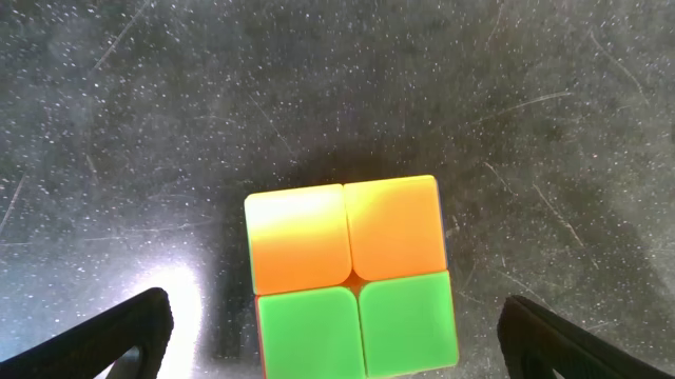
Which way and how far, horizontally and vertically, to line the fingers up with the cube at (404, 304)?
right by 2.0 cm / down by 0.4 cm

